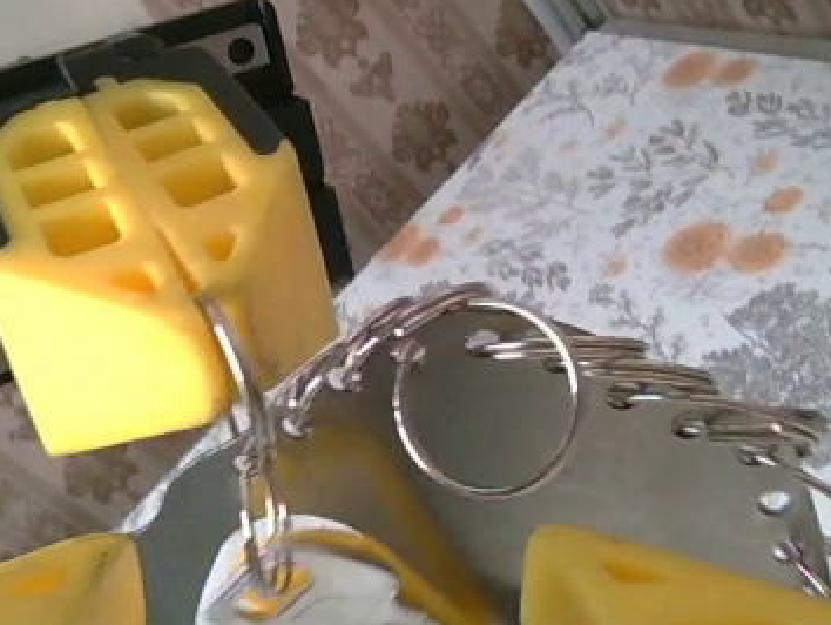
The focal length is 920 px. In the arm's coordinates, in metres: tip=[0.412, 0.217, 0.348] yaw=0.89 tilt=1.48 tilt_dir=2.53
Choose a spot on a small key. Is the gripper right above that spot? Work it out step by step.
Small key: pixel (327, 583)
Where the gripper would land: below the picture
Gap right in the picture: about -0.012 m
Gap up in the picture: about 0.011 m
Picture right, in the arm's axes = (cos(yaw), sin(yaw)) = (cos(0.89), sin(0.89)) = (0.629, 0.777)
Picture up, in the arm's axes = (-sin(yaw), cos(yaw)) = (-0.777, 0.629)
Move = gap right * picture right + gap up * picture up = -0.012 * (0.629, 0.777) + 0.011 * (-0.777, 0.629) = (-0.016, -0.002) m
Goal = tip + move = (0.412, 0.217) + (-0.016, -0.002) = (0.396, 0.215) m
Length of the move = sqrt((-0.016)^2 + (-0.002)^2) = 0.016 m
Lined up (within 0.02 m)? 0.016 < 0.02, so yes
